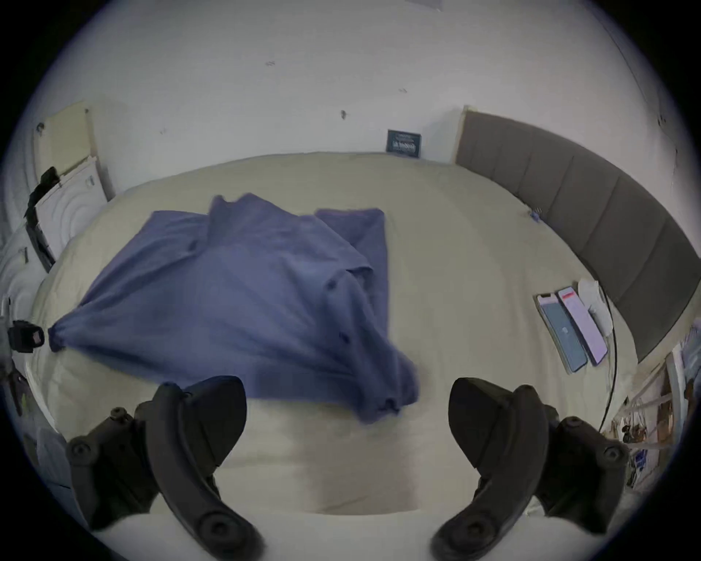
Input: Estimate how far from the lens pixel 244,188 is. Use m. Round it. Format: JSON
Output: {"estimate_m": 0.56}
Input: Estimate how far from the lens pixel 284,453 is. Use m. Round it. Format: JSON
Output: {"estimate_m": 0.13}
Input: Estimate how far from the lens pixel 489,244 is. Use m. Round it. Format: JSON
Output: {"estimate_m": 0.37}
